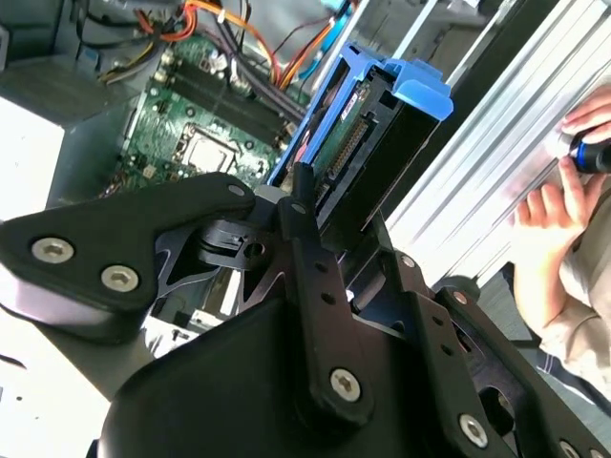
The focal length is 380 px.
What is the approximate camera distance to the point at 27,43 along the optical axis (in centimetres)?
36.5

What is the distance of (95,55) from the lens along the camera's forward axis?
408mm

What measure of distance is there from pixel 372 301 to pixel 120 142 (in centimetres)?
41.8

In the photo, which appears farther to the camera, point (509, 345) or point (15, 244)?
point (509, 345)

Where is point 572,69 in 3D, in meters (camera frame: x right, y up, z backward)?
(0.297, 0.175, -0.414)

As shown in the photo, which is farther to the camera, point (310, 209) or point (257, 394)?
point (310, 209)

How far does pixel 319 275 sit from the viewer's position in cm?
9.0

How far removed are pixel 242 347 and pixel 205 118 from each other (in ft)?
1.32

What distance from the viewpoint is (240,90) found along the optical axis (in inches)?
15.72

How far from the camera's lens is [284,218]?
0.371 feet

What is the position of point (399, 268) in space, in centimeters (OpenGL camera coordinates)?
(3.0, -1.3, -12.0)

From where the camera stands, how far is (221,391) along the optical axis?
61 mm

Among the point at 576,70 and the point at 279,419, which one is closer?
the point at 279,419

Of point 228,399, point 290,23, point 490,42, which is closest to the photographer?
point 228,399

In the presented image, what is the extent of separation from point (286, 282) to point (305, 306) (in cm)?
1.4

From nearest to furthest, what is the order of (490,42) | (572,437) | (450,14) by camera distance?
(572,437) < (490,42) < (450,14)

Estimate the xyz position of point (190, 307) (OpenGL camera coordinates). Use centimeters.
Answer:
(-12.5, -8.9, -41.3)

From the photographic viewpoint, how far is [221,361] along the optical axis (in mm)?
66

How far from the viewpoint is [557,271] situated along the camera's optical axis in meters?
0.52

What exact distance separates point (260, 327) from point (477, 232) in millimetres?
503

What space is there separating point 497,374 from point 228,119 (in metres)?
0.39

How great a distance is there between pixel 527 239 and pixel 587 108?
0.528ft

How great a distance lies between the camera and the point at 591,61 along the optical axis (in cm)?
41.0
